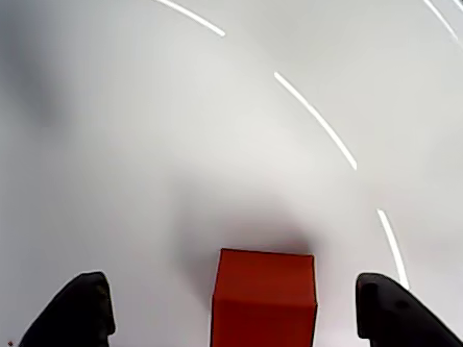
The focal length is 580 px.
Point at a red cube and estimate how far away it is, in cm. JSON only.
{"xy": [265, 304], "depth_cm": 11.4}
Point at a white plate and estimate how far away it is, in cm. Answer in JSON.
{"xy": [269, 89], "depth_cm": 12.5}
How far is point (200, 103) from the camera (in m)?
0.13
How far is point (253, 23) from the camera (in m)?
0.12
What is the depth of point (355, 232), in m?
0.14
